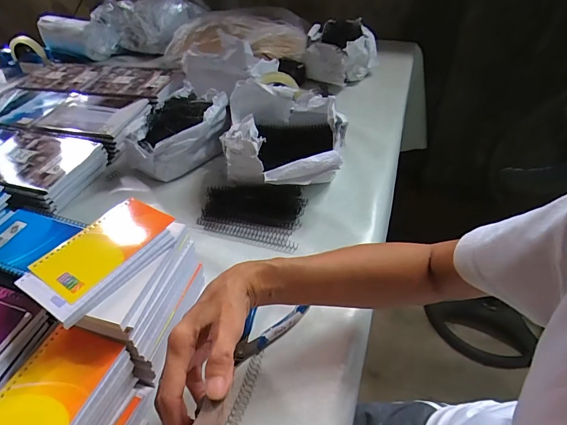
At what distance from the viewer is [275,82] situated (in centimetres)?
70.9

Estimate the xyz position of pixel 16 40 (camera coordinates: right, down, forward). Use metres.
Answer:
(-0.777, -0.502, 1.016)

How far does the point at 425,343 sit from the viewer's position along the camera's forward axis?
1280 mm

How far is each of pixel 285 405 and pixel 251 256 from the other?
0.215 meters

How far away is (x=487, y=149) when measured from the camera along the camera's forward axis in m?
1.464

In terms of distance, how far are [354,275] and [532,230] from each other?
0.155 m

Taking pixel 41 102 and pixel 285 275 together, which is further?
pixel 41 102

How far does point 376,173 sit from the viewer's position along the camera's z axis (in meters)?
0.690

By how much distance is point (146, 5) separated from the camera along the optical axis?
1.117m

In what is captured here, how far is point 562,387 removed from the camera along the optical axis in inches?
10.13

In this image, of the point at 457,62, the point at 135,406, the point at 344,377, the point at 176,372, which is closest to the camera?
the point at 176,372

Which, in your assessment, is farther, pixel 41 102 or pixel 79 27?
pixel 79 27

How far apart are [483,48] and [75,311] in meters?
1.278

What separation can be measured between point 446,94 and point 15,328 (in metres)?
1.330

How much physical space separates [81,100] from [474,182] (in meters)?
1.464

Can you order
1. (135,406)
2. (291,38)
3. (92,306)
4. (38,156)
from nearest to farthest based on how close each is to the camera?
(92,306)
(135,406)
(38,156)
(291,38)

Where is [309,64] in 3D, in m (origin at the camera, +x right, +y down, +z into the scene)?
(0.065, -0.383, 0.956)

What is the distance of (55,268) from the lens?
0.341 metres

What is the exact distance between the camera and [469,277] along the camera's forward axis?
0.347 meters

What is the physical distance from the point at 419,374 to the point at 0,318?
49.14 inches

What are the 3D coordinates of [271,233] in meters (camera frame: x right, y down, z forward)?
(-0.019, 0.033, 0.568)

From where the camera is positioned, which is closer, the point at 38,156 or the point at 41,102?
the point at 38,156

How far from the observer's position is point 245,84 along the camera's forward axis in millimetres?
665
